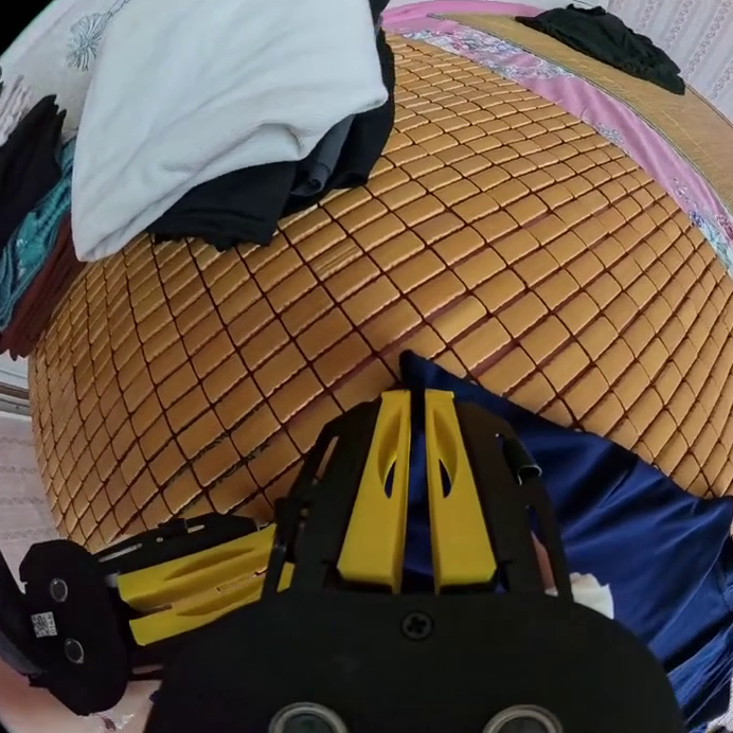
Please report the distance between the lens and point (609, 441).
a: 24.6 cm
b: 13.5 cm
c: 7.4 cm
b: 13.5 cm
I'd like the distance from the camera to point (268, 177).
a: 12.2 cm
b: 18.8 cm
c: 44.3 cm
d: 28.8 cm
b: 18.8 cm
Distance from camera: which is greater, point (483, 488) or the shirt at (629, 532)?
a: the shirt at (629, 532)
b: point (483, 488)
a: the shirt at (629, 532)
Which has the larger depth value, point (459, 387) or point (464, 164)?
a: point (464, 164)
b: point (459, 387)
a: point (464, 164)
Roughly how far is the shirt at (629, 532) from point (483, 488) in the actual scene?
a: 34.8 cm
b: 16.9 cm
b: 16.9 cm
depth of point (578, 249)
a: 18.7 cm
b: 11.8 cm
a: 18.7 cm
